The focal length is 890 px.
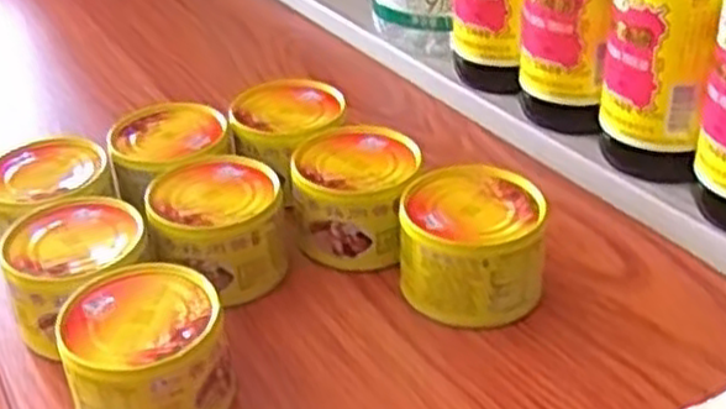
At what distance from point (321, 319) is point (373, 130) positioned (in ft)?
0.394

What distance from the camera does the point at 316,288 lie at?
480 mm

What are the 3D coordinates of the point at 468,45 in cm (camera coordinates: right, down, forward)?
(7.2, -10.8, 61.4)

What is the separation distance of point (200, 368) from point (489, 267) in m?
0.142

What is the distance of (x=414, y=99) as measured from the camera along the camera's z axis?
0.666 meters

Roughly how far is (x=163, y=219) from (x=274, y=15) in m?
0.456

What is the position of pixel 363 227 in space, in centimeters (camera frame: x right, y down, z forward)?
(0.0, 1.2, 46.9)

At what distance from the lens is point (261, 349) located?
1.436 ft

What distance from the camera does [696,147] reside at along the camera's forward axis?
48.5cm

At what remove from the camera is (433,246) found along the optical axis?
42.8 centimetres

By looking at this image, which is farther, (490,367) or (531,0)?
(531,0)

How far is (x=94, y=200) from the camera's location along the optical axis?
1.530 ft

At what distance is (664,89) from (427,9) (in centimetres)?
22.5

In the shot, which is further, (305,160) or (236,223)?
(305,160)

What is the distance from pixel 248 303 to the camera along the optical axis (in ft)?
1.526

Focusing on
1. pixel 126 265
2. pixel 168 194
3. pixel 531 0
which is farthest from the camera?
pixel 531 0

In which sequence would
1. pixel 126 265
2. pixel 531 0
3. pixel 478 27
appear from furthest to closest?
pixel 478 27 > pixel 531 0 > pixel 126 265

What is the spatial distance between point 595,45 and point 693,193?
0.327ft

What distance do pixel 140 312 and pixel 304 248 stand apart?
121 mm

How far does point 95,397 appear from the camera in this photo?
368 mm

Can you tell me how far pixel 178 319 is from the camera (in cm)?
38.5

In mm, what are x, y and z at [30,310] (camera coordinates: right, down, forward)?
(-160, 51, 422)
